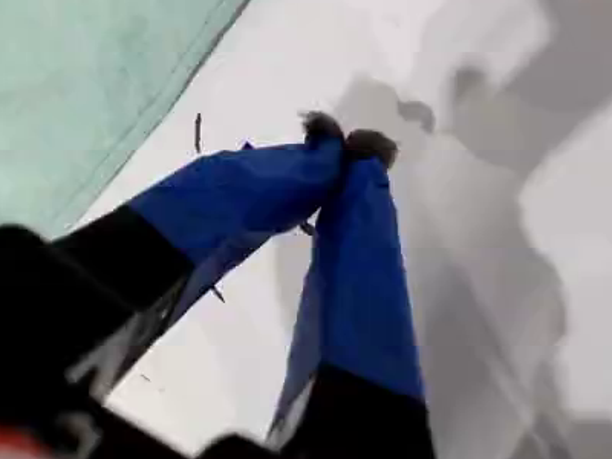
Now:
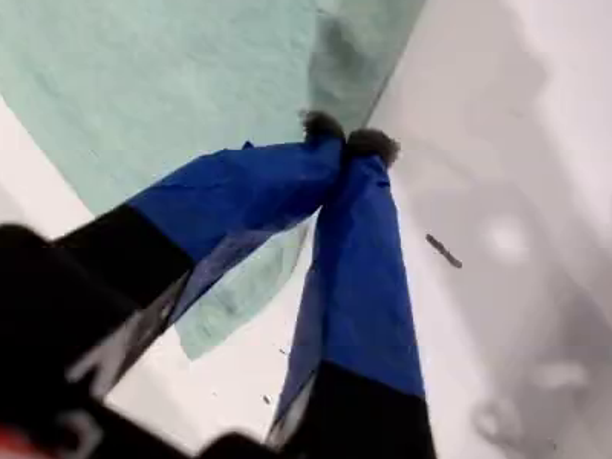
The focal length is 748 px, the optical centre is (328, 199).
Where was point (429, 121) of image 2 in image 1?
[273, 51]
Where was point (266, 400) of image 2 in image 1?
hidden
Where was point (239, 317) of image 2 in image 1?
hidden
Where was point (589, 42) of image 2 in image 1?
out of view
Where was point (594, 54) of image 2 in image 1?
out of view
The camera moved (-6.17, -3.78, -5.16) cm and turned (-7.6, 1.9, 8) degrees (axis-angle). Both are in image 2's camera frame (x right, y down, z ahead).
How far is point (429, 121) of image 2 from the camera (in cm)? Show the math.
In image 1: (273, 51)
Lens distortion: small
Corrected for the turn = (273, 51) rotated by (7.6, -1.9, -8) degrees = (218, -45)
Shift in x = 218 - 429 = -211 px
Pixels from centre = 218 - 328 = -110 px
Depth = (focal length * move right - pixels from centre * move ahead) / shift = (748 * (-6.17) - (-110) * (-5.16)) / (-211) = (-4615.16 - 567.6) / (-211) = -5182.76 / (-211) = 24.6 cm
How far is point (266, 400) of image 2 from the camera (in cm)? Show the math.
In image 1: hidden, so can't triangulate
Depth by eye ~ 32.1 cm
